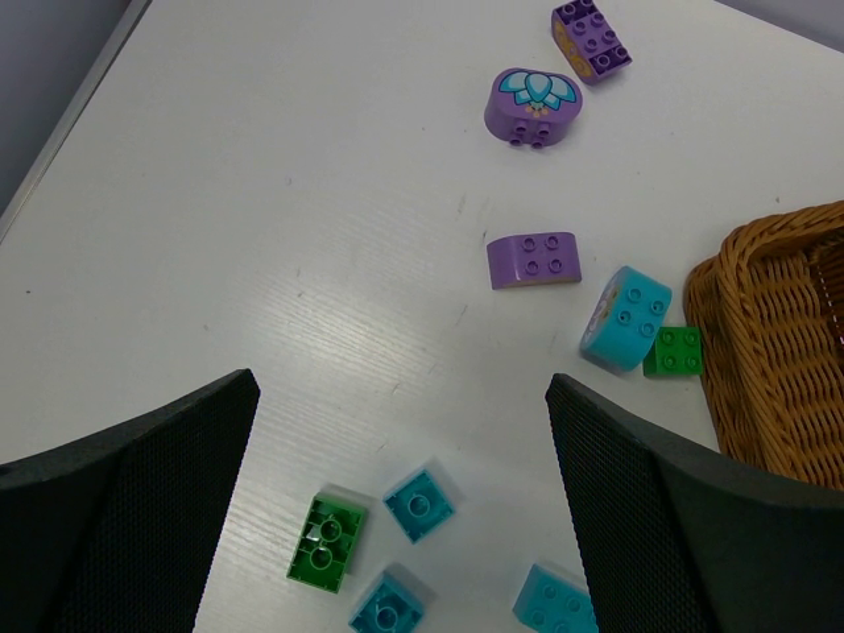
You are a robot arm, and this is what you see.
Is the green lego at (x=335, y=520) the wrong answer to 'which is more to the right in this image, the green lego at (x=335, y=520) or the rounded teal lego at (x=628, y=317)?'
yes
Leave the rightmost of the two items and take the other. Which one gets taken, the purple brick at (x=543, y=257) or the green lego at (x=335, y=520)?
the green lego
